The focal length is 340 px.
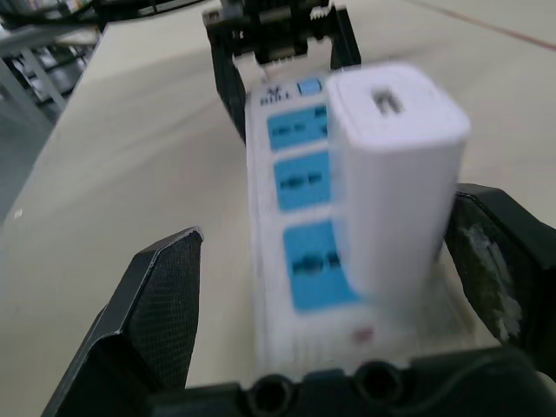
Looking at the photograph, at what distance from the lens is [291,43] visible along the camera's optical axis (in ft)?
0.673

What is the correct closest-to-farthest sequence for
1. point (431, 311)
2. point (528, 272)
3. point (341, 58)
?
point (528, 272), point (431, 311), point (341, 58)

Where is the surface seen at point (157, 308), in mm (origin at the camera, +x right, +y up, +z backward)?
(-24, -21, -70)

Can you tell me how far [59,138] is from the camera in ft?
0.974

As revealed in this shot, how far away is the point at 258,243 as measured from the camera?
0.108m

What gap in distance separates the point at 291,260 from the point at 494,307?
0.052 metres

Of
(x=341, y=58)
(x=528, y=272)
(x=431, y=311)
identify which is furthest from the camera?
(x=341, y=58)

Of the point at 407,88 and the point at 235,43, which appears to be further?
the point at 235,43

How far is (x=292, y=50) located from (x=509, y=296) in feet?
0.610

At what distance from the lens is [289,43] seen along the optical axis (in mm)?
205

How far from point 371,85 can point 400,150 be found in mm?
26

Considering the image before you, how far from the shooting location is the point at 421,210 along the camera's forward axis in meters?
0.072

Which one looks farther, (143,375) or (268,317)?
(268,317)

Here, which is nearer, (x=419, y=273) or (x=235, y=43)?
(x=419, y=273)

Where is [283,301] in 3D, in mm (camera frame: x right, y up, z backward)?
(3, -26, -94)

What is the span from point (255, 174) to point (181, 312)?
0.067 m

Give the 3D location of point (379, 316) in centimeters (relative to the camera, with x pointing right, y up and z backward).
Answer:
(2.6, -2.7, -8.3)

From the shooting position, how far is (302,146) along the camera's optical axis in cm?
14.0

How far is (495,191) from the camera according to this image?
0.074 meters

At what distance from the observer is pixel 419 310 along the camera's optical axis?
0.084 meters

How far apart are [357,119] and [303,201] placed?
0.047 m

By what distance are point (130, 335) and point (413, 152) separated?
0.061 m

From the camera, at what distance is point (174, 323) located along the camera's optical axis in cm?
7.6
